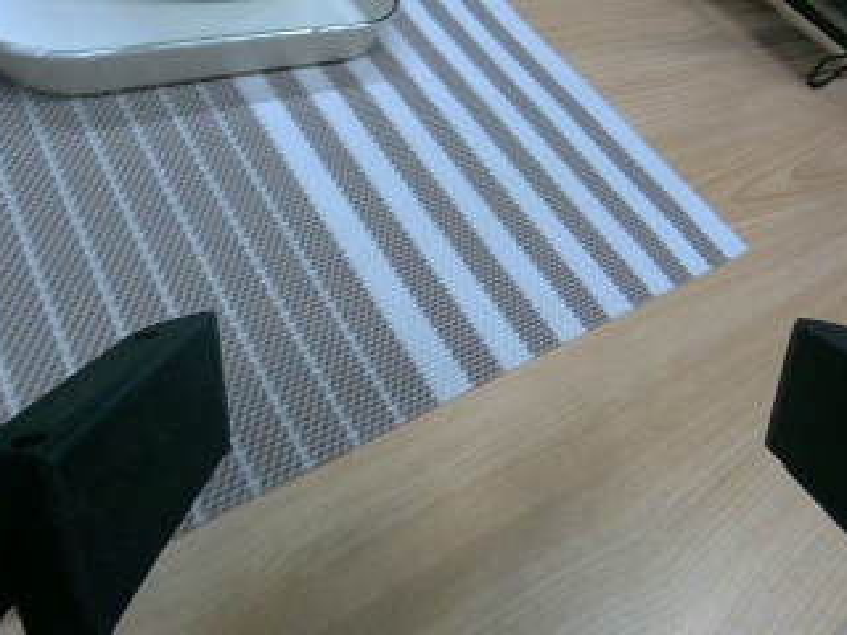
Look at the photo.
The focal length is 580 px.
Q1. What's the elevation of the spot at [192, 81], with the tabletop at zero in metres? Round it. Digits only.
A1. 0.00

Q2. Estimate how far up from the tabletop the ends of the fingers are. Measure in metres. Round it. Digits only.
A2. 0.04

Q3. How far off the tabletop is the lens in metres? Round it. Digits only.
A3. 0.14

